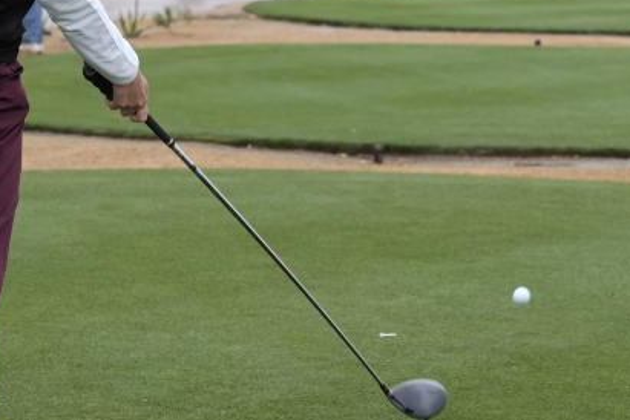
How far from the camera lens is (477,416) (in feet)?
20.3

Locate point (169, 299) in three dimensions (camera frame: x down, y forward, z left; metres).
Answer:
(0.46, 8.05, 0.74)

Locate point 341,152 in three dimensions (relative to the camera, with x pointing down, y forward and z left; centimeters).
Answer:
(-54, 1458, -25)

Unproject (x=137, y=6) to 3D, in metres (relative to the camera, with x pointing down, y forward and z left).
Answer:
(-3.60, 27.51, 3.15)

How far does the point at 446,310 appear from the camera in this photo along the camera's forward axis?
7850 millimetres

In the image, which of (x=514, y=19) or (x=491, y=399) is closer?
(x=491, y=399)

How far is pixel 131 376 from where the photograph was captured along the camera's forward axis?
6672mm

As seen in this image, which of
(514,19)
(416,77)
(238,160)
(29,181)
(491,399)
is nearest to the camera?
(491,399)

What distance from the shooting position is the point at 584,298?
318 inches

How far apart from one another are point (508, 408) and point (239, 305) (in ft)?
6.69

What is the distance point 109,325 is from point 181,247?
6.06 ft

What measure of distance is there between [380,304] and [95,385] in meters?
1.87

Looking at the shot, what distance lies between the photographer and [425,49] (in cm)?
2180

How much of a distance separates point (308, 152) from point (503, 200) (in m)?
3.84

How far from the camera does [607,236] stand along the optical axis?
32.2ft

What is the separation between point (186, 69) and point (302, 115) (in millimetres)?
4167

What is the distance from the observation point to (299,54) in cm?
2141

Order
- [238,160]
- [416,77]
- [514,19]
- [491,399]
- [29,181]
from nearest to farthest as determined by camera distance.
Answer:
[491,399]
[29,181]
[238,160]
[416,77]
[514,19]

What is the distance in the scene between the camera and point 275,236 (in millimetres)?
9654

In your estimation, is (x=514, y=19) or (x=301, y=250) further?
(x=514, y=19)

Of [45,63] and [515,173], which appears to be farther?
[45,63]

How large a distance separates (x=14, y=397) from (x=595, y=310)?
2996 millimetres

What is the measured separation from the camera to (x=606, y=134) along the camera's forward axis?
49.4 feet
